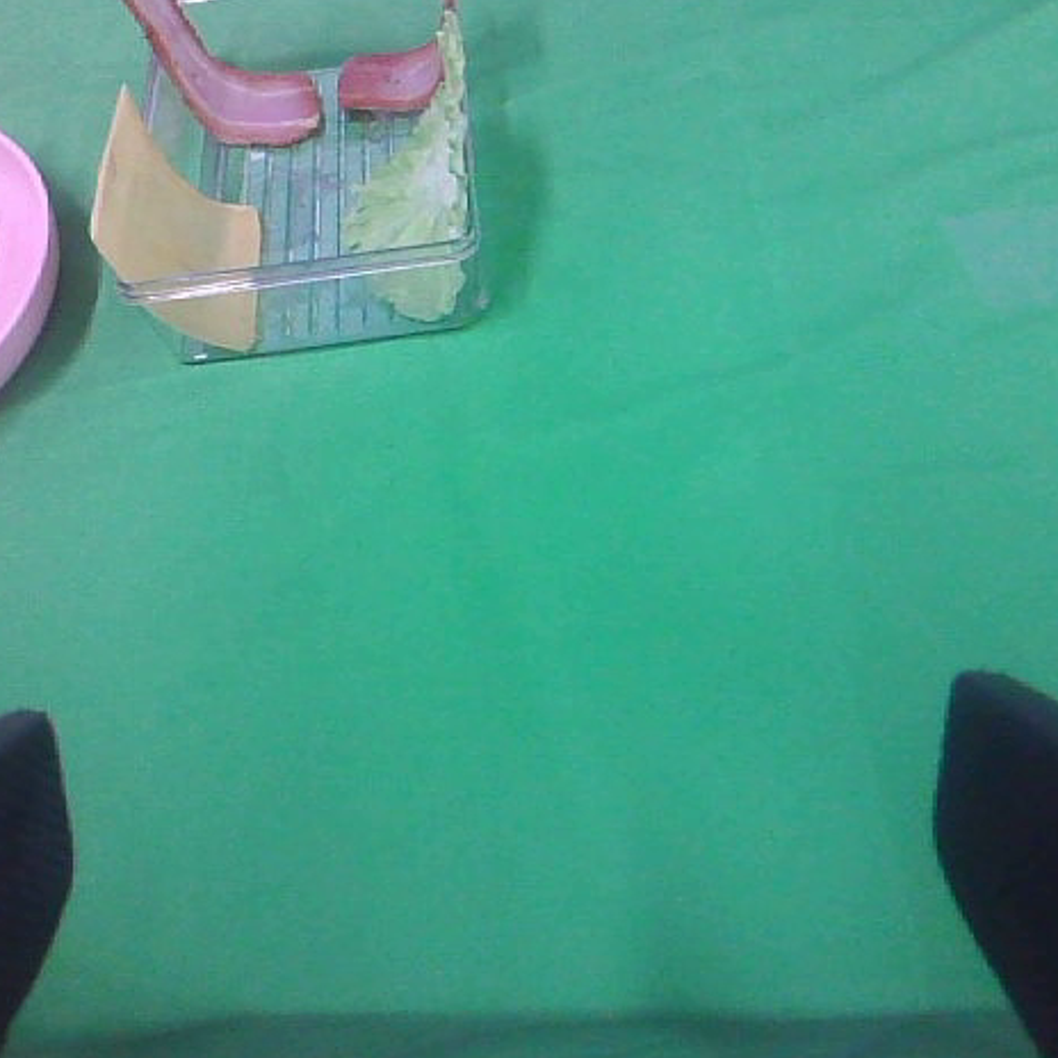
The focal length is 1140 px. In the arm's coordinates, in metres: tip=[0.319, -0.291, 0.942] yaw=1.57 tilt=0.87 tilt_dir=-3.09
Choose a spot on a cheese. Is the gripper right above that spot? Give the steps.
Cheese: pixel (176, 245)
Going straight down, the gripper lands at: (512, 978)
Gap right in the picture ≈ -0.126 m
Gap up in the picture ≈ 0.262 m
Picture right, in the arm's axes = (cos(yaw), sin(yaw)) = (cos(1.57), sin(1.57)) = (0.001, 1.000)
Picture up, in the arm's axes = (-sin(yaw), cos(yaw)) = (-1.000, 0.001)
Move = gap right · picture right + gap up · picture up = -0.126 · (0.001, 1.000) + 0.262 · (-1.000, 0.001) = (-0.262, -0.126) m
Target = tip + move = (0.319, -0.291) + (-0.262, -0.126) = (0.057, -0.417) m
Distance to move = √((-0.262)² + (-0.126)²) = 0.291 m
Lined up (within 0.02 m)? 0.291 ≥ 0.02, so no
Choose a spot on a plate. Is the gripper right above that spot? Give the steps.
Plate: pixel (5, 290)
Going straight down, the gripper lands at: (512, 978)
Gap right in the picture ≈ -0.204 m
Gap up in the picture ≈ 0.265 m
Picture right, in the arm's axes = (cos(yaw), sin(yaw)) = (cos(1.57), sin(1.57)) = (0.001, 1.000)
Picture up, in the arm's axes = (-sin(yaw), cos(yaw)) = (-1.000, 0.001)
Move = gap right · picture right + gap up · picture up = -0.204 · (0.001, 1.000) + 0.265 · (-1.000, 0.001) = (-0.265, -0.204) m
Target = tip + move = (0.319, -0.291) + (-0.265, -0.204) = (0.054, -0.495) m
Distance to move = √((-0.265)² + (-0.204)²) = 0.334 m
Lined up (within 0.02 m)? 0.334 ≥ 0.02, so no
